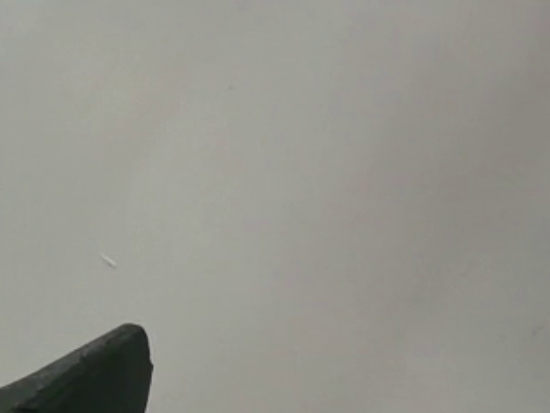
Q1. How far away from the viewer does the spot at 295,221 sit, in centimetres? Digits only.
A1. 36.1

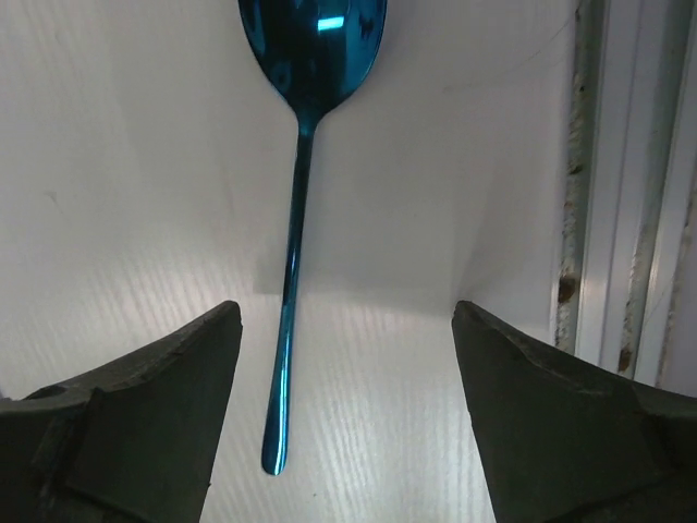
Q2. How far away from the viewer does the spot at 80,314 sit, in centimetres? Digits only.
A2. 17.4

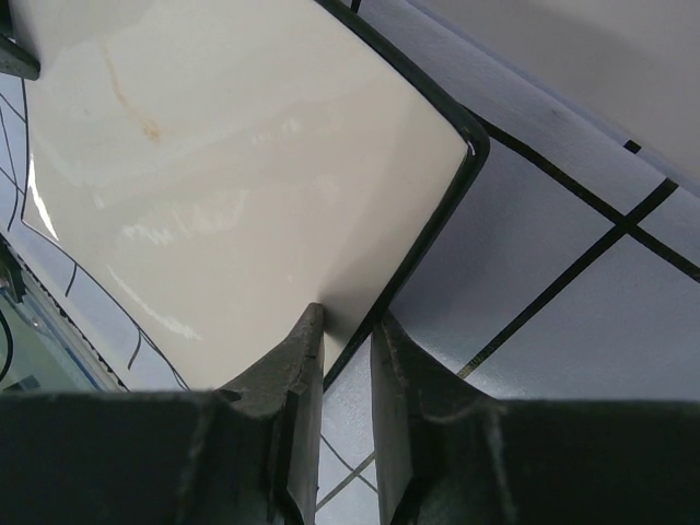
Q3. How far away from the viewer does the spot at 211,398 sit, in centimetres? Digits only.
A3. 3.4

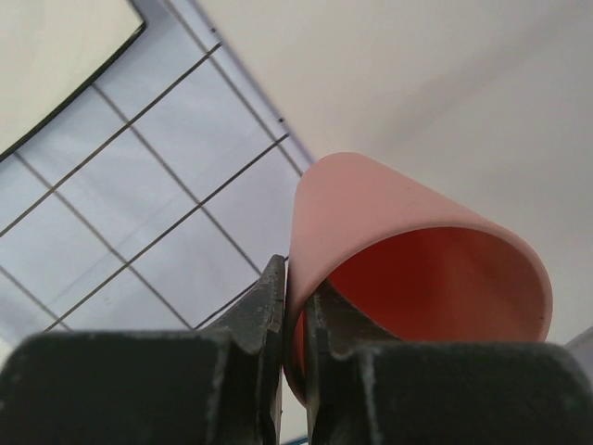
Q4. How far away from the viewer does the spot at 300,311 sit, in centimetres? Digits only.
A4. 10.4

